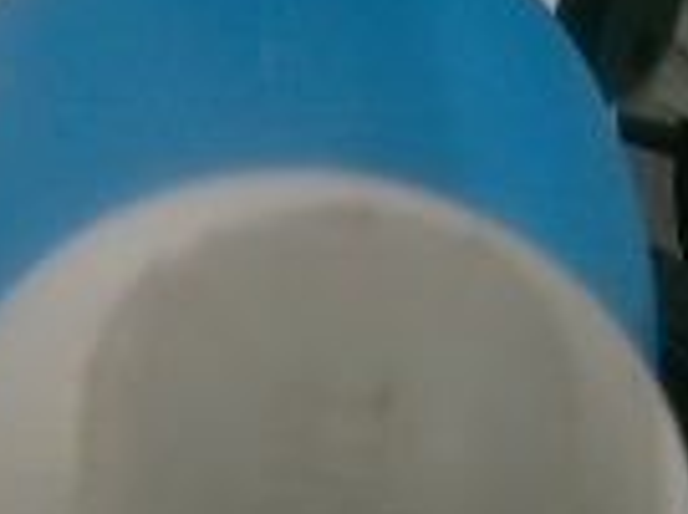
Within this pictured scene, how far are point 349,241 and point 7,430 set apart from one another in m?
0.02

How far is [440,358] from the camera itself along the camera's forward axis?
0.07 metres

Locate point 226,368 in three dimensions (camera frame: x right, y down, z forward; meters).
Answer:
(-0.007, 0.006, 0.064)

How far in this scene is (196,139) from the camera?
0.225ft

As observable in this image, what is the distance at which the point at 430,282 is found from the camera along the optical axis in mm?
66

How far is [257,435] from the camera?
0.210ft

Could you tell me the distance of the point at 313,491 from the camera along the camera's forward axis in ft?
0.21

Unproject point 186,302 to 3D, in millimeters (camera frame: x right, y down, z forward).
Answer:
(-9, 3, 63)

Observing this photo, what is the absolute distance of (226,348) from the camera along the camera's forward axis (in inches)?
2.51

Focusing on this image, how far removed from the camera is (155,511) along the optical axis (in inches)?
2.48

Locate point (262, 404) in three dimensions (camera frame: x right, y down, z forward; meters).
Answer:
(-0.005, 0.009, 0.064)

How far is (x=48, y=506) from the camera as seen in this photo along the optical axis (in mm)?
63

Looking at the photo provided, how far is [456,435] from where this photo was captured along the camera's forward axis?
6.6cm
